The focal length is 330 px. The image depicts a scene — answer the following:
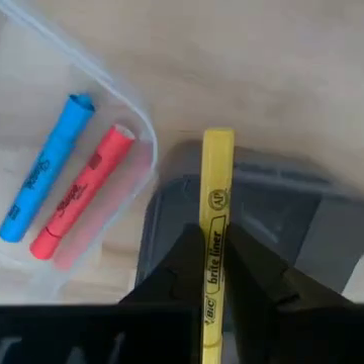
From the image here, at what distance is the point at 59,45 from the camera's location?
20.3cm

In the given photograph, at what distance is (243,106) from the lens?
219mm

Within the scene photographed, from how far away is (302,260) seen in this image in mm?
269

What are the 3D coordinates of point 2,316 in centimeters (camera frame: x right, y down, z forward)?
(-2.0, 1.5, 3.6)

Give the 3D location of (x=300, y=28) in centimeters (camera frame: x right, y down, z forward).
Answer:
(7.3, -9.5, 20.0)

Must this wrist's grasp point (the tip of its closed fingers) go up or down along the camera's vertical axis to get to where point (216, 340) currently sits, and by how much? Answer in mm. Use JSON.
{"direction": "down", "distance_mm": 31}

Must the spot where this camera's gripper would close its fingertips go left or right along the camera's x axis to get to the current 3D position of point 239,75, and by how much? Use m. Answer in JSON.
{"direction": "right", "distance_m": 0.026}

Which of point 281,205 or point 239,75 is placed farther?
point 281,205

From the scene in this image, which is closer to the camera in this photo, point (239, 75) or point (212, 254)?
point (212, 254)

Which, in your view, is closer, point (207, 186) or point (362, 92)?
point (207, 186)

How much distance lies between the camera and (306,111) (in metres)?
0.22

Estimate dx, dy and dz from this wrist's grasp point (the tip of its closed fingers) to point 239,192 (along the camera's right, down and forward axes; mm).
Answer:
(31, -12, 135)

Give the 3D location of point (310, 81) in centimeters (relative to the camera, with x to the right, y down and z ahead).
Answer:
(8.4, -6.6, 21.3)

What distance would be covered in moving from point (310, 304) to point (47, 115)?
0.21 metres

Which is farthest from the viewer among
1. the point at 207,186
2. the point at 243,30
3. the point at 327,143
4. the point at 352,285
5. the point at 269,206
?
the point at 352,285

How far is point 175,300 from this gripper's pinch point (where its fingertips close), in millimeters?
51

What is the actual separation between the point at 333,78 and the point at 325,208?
0.10m

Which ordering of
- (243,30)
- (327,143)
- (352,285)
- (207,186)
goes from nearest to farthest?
(207,186) → (243,30) → (327,143) → (352,285)

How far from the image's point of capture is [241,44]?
20.4 cm

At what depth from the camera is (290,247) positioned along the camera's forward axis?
0.26 meters

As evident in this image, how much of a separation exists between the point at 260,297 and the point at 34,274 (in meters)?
0.26

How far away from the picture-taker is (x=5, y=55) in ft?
0.67

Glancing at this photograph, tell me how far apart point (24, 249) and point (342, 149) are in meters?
0.25

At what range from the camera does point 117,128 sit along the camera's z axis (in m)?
0.20

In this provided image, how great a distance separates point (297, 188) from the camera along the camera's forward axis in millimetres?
243

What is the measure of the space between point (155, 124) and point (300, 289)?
0.578ft

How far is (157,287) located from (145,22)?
179mm
